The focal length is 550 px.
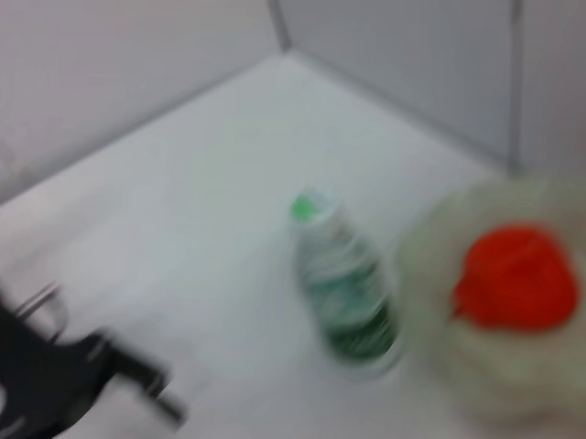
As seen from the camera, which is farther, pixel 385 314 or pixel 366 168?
pixel 366 168

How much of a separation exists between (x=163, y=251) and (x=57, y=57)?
280mm

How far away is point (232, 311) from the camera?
1.618ft

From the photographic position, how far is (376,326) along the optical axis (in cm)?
39.7

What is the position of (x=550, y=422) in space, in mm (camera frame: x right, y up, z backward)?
(165, -133, -368)

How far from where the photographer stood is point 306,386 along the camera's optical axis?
1.409ft

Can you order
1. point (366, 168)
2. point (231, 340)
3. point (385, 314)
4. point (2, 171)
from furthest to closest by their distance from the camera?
point (2, 171) > point (366, 168) > point (231, 340) > point (385, 314)

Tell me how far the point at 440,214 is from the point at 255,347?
0.612ft

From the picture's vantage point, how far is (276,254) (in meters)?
0.52

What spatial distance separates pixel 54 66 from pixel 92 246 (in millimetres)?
229

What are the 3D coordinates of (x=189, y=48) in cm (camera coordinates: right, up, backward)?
(-14.5, 22.8, -73.5)

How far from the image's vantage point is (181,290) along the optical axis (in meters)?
0.52

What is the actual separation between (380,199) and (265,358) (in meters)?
0.19

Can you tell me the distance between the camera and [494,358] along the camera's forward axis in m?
0.40

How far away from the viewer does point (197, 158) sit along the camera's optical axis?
0.64 m

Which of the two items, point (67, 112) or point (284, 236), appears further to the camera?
point (67, 112)

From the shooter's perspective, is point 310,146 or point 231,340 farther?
point 310,146

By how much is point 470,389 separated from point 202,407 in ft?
0.67

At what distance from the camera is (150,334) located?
0.50 m

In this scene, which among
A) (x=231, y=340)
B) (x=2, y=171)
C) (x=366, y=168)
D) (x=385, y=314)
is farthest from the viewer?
(x=2, y=171)

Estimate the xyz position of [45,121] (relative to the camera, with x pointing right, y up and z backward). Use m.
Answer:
(-0.313, 0.123, -0.690)

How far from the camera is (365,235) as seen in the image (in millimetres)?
510

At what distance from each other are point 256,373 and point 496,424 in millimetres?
182
